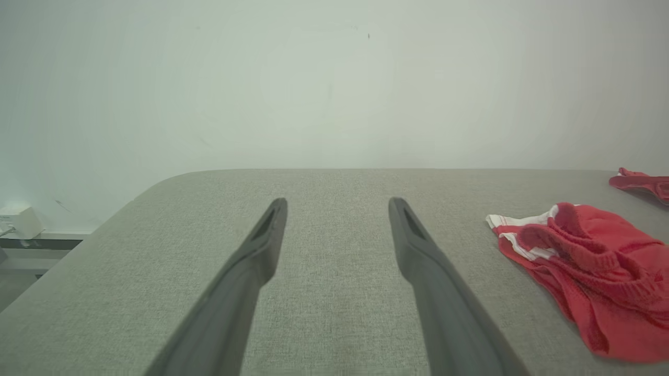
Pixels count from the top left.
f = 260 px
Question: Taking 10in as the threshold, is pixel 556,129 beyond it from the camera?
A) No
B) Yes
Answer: B)

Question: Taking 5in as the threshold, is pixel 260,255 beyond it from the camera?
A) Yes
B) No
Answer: B)

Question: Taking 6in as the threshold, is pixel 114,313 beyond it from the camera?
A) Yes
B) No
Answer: A)

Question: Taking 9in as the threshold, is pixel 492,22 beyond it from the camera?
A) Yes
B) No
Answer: A)

